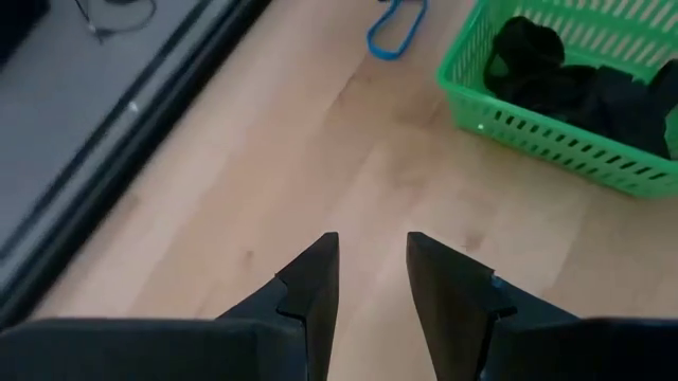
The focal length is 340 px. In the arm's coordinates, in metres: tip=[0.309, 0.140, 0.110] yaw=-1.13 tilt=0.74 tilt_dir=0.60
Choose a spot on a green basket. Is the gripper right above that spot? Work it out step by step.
Green basket: pixel (618, 33)
Going straight down, the gripper lands at: (384, 291)
Error right in the picture ≈ 0.156 m
Error up in the picture ≈ 0.152 m
Picture right, in the arm's axes = (cos(yaw), sin(yaw)) = (cos(-1.13), sin(-1.13)) = (0.427, -0.904)
Picture up, in the arm's axes = (-sin(yaw), cos(yaw)) = (0.904, 0.427)
Move = error right * picture right + error up * picture up = 0.156 * (0.427, -0.904) + 0.152 * (0.904, 0.427) = (0.204, -0.076) m
New position = tip + move = (0.309, 0.140) + (0.204, -0.076) = (0.513, 0.064) m
Distance to move = sqrt(0.204^2 + (-0.076)^2) = 0.218 m
Lined up (within 0.02 m)? 0.218 >= 0.02, so no
